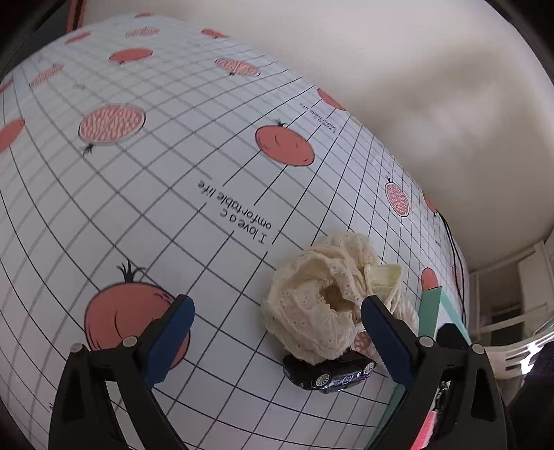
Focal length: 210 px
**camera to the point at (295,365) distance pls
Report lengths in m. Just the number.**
0.117

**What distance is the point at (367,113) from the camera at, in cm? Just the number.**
36.9

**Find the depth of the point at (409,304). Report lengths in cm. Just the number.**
17.7

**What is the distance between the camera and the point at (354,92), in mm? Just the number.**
346

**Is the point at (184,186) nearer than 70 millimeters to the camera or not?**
no

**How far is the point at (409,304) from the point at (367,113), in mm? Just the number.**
389

